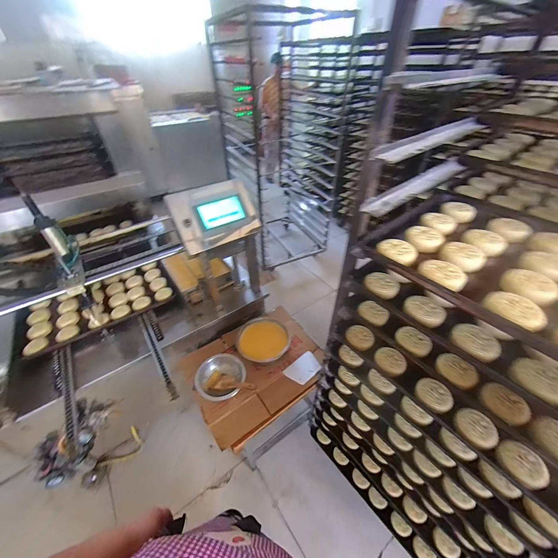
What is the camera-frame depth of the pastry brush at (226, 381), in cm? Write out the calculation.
Edge pixels: (204, 386), (255, 386)
True span across the line of sight ≈ 19.1 cm
Span in pixels = 255 - 204 = 51 px
Focal length ≈ 250 px
Depth = focal length · true span / span in pixels = 250 · 19.1 / 51 = 93.6 cm
